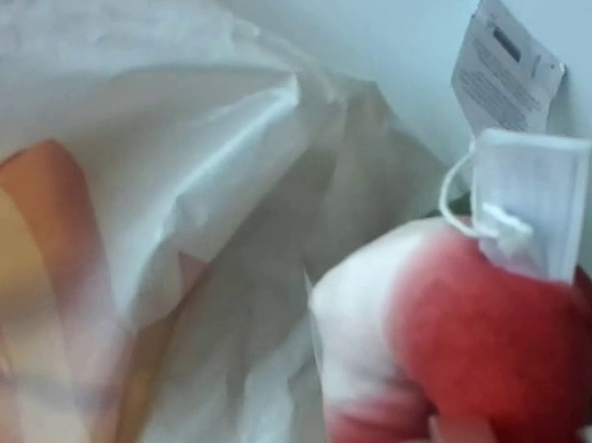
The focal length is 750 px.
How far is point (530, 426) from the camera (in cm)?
12.9
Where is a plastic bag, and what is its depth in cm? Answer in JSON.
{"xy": [22, 148], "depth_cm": 17.2}
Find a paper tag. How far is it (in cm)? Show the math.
Position in the image: (511, 70)
Edges: (460, 54), (557, 86)
Apparent size = √((557 − 460)² + (86 − 54)²) = 102 px
Actual size ≈ 3.0 cm
Depth = focal length × actual size / apparent size = 750 × 3.0 / 102 = 22.1 cm
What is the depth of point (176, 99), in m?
0.17
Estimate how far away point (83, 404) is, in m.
0.21
